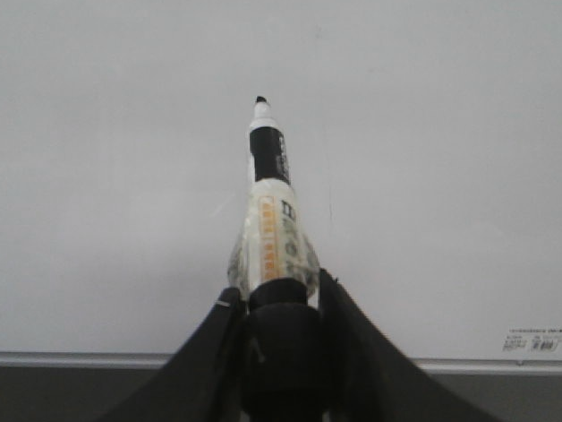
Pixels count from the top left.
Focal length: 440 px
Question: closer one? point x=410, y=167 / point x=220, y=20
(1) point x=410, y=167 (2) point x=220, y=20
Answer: 2

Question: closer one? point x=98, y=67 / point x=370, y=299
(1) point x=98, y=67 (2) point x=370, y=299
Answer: 1

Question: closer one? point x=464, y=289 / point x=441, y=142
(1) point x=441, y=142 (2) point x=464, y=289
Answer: 1

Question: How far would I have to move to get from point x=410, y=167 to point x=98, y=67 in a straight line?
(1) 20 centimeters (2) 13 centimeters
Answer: 1

